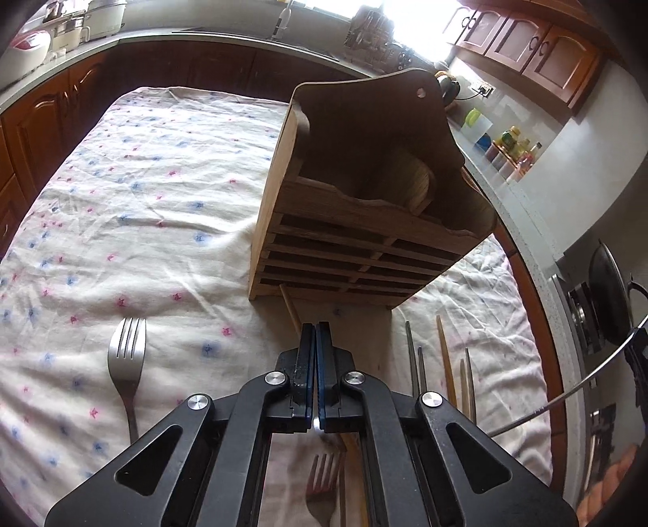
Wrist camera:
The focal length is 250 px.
Say whether the spot at pixel (263,303) is located less than 9.1 cm from the camera that shot this.
A. No
B. Yes
A
How far does the camera sit from the spot at pixel (444,283)?
A. 173.6 cm
B. 52.8 cm
C. 95.7 cm
D. 29.1 cm
D
I want to know how far the spot at pixel (189,309) is from the camera.
A. 10.6 cm
B. 16.7 cm
C. 26.5 cm
D. 6.7 cm
B
